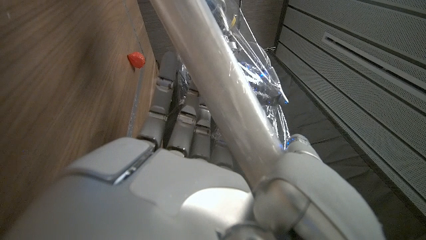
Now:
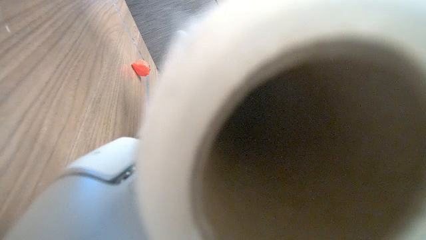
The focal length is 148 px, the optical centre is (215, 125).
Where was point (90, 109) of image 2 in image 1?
[74, 94]
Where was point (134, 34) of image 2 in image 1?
[136, 24]
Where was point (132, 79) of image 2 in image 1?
[124, 69]
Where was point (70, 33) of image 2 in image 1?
[68, 21]
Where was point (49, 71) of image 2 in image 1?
[41, 56]
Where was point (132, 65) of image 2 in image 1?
[128, 56]
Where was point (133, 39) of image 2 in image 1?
[135, 30]
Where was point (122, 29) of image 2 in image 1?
[124, 18]
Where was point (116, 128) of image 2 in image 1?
[97, 114]
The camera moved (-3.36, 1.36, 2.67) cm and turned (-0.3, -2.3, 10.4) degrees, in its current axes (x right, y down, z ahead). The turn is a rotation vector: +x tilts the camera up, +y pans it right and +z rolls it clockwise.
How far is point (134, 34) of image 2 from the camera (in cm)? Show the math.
Same point in image 1: (136, 24)
Lens distortion: small, but non-square pixels can throw off triangulation
Depth ≈ 56.6 cm
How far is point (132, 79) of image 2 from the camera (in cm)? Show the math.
Same point in image 1: (124, 69)
Lens distortion: small, but non-square pixels can throw off triangulation
Depth ≈ 38.1 cm
